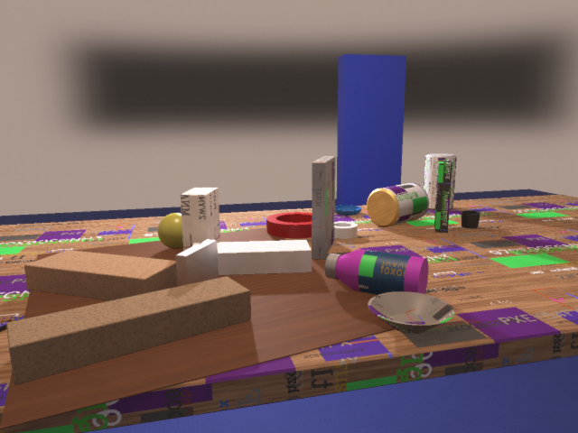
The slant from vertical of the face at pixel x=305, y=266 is 0°.
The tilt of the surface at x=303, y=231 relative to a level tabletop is 90°.
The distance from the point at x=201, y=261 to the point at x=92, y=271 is 0.123m.
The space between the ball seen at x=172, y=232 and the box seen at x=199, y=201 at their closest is 0.005m.
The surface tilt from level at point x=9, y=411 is 1°.
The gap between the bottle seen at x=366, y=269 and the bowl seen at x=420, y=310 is 0.005m.
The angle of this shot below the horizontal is 12°.
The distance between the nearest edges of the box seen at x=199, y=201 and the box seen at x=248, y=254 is 0.009m.
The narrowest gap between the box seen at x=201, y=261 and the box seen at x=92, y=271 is 0.027m.
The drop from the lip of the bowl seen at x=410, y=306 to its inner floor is 0.015m.
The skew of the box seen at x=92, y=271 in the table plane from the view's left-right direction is 18°.
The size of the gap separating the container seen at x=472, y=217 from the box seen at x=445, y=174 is 0.025m.
